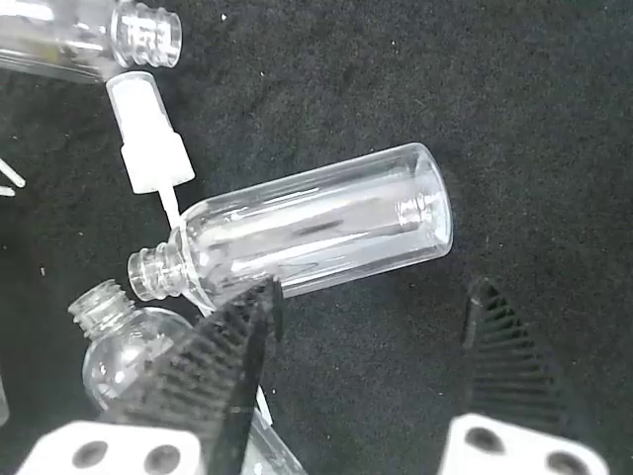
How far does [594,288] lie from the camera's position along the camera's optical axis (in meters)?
0.187

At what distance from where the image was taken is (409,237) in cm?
14.7

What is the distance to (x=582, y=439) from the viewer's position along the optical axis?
0.256 ft

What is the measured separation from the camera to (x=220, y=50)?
6.96 inches

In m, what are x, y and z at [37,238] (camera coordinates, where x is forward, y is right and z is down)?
(0.178, -0.114, 0.000)

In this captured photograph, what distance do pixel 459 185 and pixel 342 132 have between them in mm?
53

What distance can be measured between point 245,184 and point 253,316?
3.07 inches

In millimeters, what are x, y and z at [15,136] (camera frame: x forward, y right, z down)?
(175, -121, -40)

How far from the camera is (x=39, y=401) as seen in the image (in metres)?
0.182

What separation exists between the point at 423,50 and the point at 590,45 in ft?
0.230

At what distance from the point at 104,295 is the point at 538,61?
0.194 meters

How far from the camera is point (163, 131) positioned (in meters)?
0.167

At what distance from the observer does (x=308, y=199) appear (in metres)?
0.150

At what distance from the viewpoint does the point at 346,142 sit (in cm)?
18.1

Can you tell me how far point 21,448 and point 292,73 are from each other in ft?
0.626

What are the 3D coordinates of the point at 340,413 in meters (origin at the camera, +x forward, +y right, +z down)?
(0.186, 0.007, 0.073)

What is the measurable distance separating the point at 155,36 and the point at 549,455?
171 mm

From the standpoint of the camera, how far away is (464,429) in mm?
78
